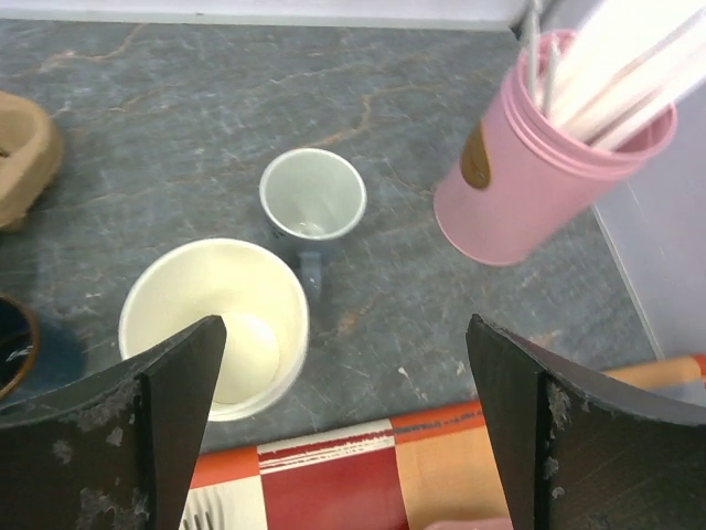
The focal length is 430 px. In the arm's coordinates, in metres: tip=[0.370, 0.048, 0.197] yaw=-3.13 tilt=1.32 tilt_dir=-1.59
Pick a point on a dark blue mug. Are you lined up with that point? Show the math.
Dark blue mug: pixel (42, 359)
Where the gripper would land if lowered straight down: (311, 403)
Offset right in the picture: about -0.153 m
Offset up in the picture: about 0.011 m
Picture right, in the arm's axes = (cos(yaw), sin(yaw)) = (cos(-3.13), sin(-3.13)) = (-1.000, -0.012)
Picture up, in the arm's axes = (-sin(yaw), cos(yaw)) = (0.012, -1.000)
Move = offset right * picture right + offset up * picture up = -0.153 * (-1.000, -0.012) + 0.011 * (0.012, -1.000) = (0.153, -0.009) m
New position = tip + move = (0.370, 0.048) + (0.153, -0.009) = (0.523, 0.039) m
Length of the move = sqrt(0.153^2 + (-0.009)^2) = 0.153 m
Lined up (within 0.02 m)? 0.153 >= 0.02, so no
